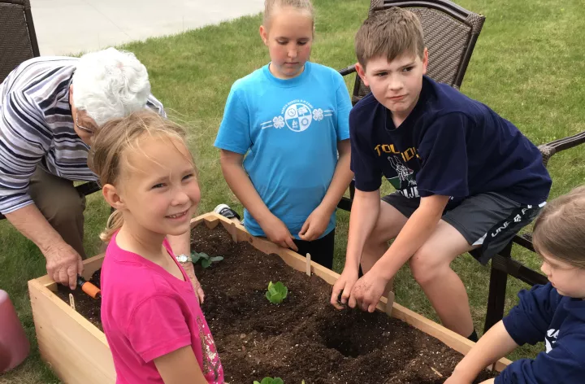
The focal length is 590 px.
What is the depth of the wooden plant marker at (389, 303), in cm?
235.5
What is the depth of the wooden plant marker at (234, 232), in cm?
303.3
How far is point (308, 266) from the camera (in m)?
2.656
